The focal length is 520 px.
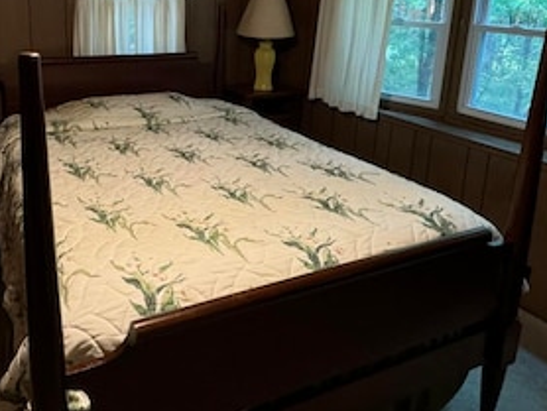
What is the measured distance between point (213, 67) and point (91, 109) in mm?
1017

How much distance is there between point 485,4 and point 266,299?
226 centimetres

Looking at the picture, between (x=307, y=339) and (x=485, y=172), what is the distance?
1745mm

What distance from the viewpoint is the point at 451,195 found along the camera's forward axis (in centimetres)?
301

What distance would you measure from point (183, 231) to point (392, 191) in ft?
2.76

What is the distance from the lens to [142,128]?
8.88 ft

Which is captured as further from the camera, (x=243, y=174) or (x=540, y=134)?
(x=243, y=174)

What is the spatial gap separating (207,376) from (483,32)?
7.75 ft

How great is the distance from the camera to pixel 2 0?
2627mm

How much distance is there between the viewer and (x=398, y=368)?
1.70m

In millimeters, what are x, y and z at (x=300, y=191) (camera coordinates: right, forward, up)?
(82, 2031, 67)

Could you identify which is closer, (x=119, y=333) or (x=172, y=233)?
(x=119, y=333)

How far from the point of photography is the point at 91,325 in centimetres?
121

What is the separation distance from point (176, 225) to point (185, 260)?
24 centimetres

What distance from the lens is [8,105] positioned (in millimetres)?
2758

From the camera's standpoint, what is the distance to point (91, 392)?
1.12 metres

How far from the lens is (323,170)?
2.28 meters

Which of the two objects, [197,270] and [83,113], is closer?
[197,270]

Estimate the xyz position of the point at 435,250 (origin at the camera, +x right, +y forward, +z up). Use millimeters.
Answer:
(423, 1582, -103)

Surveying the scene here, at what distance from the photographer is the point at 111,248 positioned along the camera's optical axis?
59.2 inches

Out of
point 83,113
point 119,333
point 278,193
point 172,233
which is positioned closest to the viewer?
point 119,333

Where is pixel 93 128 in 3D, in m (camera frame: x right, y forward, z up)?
(-0.95, 2.61, 0.40)

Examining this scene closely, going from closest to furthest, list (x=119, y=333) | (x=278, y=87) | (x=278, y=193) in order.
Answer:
(x=119, y=333) → (x=278, y=193) → (x=278, y=87)
